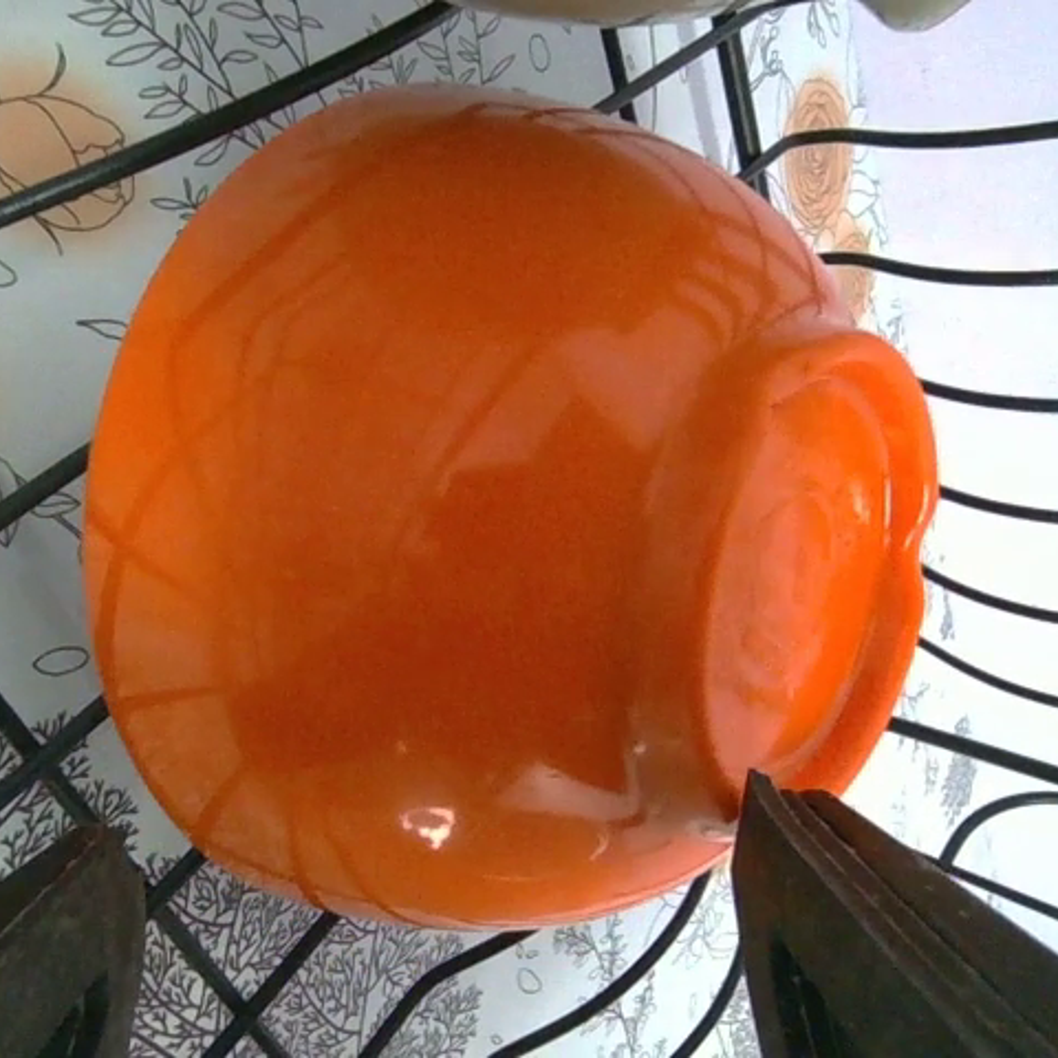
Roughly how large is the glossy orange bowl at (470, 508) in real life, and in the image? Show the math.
Physical span ≈ 8.9 cm
Edge pixels: (446, 928), (572, 109)
Span in pixels = √((572 - 446)² + (928 - 109)²) = 829 px
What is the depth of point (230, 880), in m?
0.153
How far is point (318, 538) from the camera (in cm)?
8.6
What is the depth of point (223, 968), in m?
0.154
